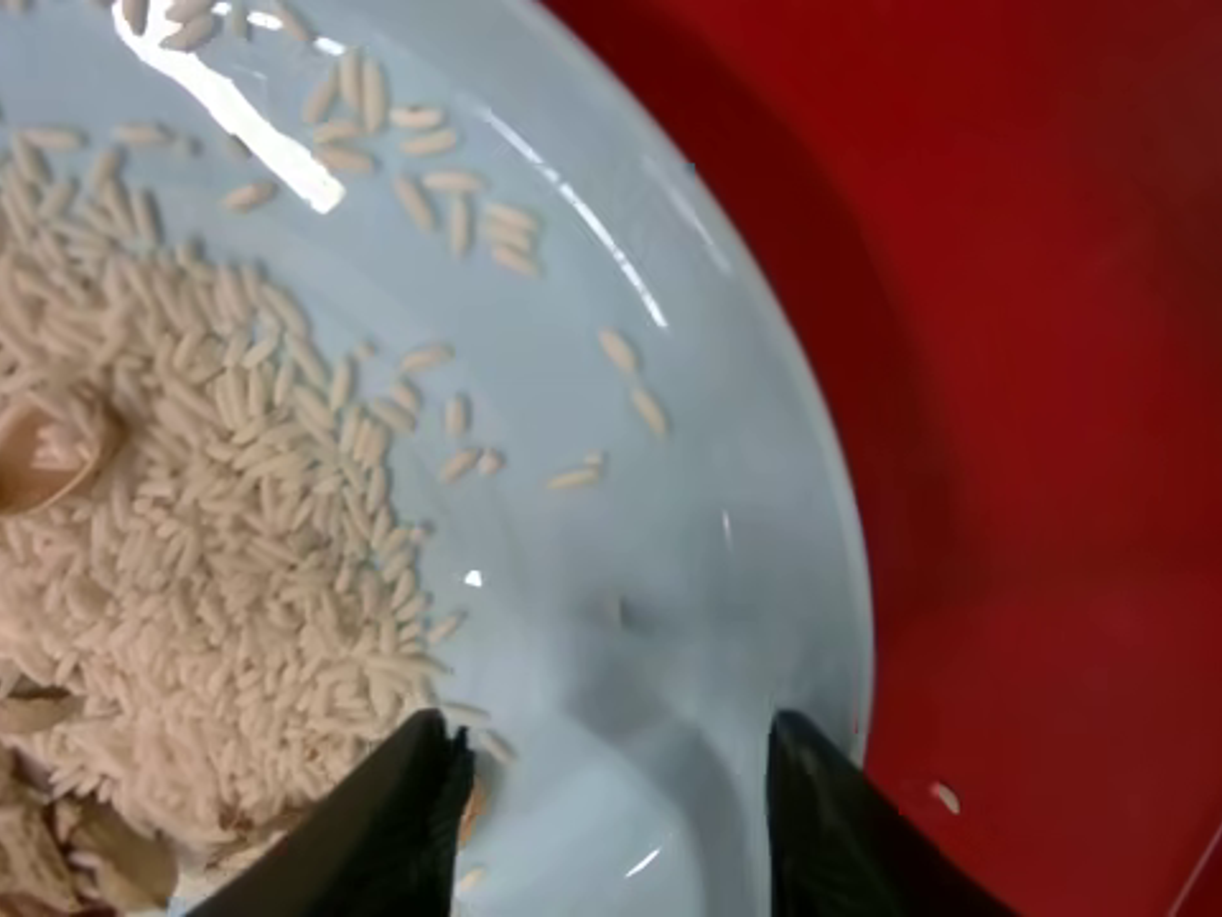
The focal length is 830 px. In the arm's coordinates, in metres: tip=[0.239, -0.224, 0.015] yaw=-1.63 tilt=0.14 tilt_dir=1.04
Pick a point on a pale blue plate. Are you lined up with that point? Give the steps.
Pale blue plate: pixel (640, 510)
Going straight down, the gripper lands at: (625, 666)
Offset right in the picture: about 0.002 m
Offset up in the picture: about 0.023 m
Picture right, in the arm's axes = (cos(yaw), sin(yaw)) = (cos(-1.63), sin(-1.63)) = (-0.059, -0.998)
Picture up, in the arm's axes = (-sin(yaw), cos(yaw)) = (0.998, -0.059)
Move = offset right * picture right + offset up * picture up = 0.002 * (-0.059, -0.998) + 0.023 * (0.998, -0.059) = (0.023, -0.003) m
Goal = tip + move = (0.239, -0.224) + (0.023, -0.003) = (0.262, -0.227) m
Length of the move = sqrt(0.023^2 + (-0.003)^2) = 0.023 m
Lined up (within 0.02 m)? 0.023 >= 0.02, so no
